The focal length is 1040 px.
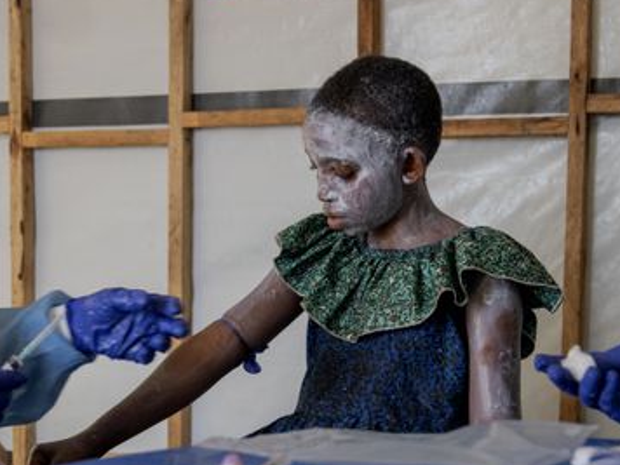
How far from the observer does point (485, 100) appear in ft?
11.6

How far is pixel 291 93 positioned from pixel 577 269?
4.01 ft

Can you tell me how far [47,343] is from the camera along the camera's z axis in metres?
2.17

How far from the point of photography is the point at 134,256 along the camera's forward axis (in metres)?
4.11

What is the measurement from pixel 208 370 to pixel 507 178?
154 centimetres

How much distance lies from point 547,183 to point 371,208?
1523mm

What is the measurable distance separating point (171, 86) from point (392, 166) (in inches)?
79.4

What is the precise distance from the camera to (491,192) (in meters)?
3.53

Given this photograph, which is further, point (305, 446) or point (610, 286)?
point (610, 286)

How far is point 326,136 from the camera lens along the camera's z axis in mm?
2095

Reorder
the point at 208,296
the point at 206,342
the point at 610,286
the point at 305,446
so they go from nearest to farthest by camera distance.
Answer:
the point at 305,446
the point at 206,342
the point at 610,286
the point at 208,296

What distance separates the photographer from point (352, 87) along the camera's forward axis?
2093 mm

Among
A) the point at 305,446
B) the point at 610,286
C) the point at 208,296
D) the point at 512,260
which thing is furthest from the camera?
the point at 208,296

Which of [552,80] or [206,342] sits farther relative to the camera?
[552,80]

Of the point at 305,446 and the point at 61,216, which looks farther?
the point at 61,216

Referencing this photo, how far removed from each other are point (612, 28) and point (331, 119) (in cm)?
165

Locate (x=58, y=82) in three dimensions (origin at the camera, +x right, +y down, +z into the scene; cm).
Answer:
(-100, -60, 421)

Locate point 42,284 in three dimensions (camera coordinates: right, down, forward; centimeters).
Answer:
(-108, 21, 428)

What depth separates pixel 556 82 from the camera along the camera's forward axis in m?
3.43

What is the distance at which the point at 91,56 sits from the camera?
4153mm

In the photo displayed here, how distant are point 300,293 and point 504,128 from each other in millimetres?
1504

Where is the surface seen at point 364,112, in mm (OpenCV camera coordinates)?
(110, -241, 2076)

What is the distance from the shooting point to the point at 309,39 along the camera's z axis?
149 inches
